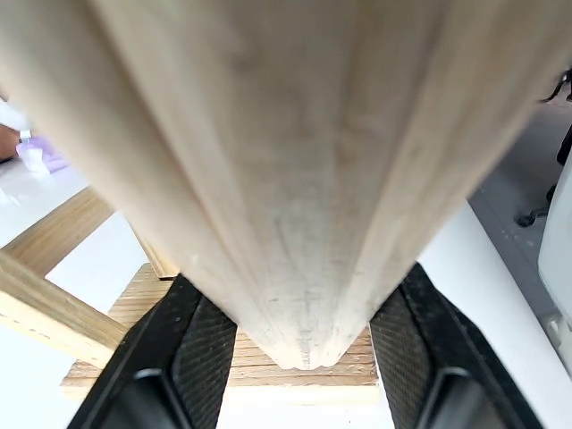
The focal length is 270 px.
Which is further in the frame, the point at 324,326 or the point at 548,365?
the point at 548,365

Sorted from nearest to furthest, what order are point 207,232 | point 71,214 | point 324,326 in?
point 207,232 → point 324,326 → point 71,214

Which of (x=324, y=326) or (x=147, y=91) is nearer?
(x=147, y=91)

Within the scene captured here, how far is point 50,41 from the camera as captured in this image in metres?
0.029

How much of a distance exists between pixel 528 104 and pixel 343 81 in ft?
0.084

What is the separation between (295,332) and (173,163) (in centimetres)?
5.6

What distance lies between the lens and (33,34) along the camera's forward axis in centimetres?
2.8

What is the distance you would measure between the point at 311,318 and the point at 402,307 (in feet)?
0.073

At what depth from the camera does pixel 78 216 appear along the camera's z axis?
158mm

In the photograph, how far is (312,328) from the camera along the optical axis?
2.93 inches

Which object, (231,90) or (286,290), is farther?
(286,290)

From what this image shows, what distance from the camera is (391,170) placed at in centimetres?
3.9

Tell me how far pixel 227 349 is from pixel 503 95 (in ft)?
0.256

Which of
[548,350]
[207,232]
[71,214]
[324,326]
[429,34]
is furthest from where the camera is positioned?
[548,350]

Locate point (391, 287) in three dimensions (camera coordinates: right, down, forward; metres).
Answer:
(0.024, 0.013, 0.064)

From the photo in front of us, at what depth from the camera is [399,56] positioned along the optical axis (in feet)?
0.098

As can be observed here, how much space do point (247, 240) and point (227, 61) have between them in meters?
0.028

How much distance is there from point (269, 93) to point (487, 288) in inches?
12.87

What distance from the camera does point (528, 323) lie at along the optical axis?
24.3cm

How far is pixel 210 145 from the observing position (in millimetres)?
36

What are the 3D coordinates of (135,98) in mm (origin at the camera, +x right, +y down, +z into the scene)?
(-19, -16, 33)

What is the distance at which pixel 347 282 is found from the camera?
0.059 metres

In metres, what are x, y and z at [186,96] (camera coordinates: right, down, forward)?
(-0.013, -0.016, 0.032)
